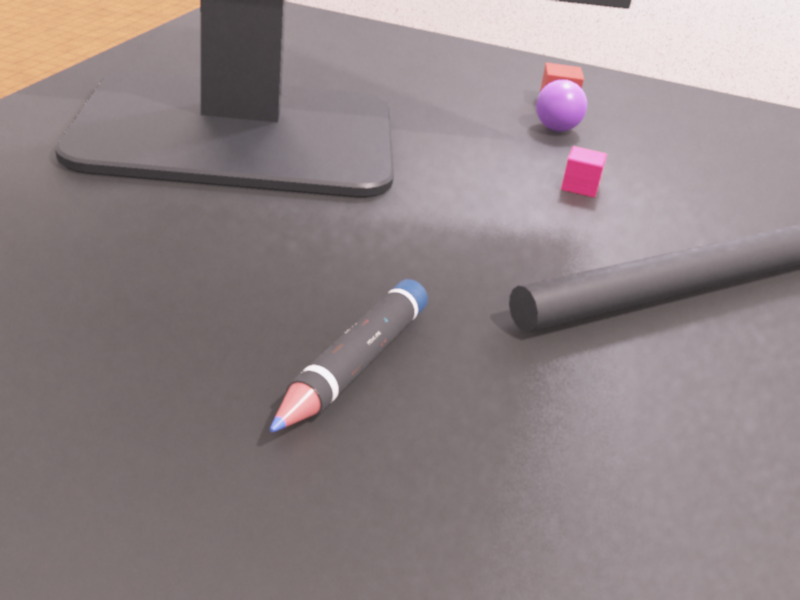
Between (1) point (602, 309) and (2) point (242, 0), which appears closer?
(1) point (602, 309)

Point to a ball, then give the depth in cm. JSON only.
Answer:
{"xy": [561, 105], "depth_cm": 70.3}

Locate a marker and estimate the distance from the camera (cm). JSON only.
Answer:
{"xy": [350, 354], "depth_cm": 41.7}

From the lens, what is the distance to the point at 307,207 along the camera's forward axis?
22.47 inches

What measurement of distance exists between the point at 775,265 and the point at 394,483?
30.7cm

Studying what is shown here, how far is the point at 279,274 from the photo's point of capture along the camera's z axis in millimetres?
501

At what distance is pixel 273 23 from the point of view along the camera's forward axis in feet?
2.018

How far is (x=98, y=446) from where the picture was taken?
1.225ft

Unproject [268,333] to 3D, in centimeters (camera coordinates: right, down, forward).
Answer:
(-6.6, 1.7, 45.3)

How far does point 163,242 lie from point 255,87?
0.569 feet

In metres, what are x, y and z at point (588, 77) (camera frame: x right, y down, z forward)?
(0.178, -0.210, 0.855)

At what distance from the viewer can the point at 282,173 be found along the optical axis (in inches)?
23.02

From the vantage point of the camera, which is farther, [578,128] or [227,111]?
[578,128]

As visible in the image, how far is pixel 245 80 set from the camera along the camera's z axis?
0.636 metres

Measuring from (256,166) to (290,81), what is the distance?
192 millimetres

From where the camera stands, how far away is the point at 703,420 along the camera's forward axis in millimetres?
435

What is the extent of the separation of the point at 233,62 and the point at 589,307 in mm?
311

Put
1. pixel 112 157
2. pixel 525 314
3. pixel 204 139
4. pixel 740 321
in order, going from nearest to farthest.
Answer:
1. pixel 525 314
2. pixel 740 321
3. pixel 112 157
4. pixel 204 139

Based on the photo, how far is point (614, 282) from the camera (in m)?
0.489
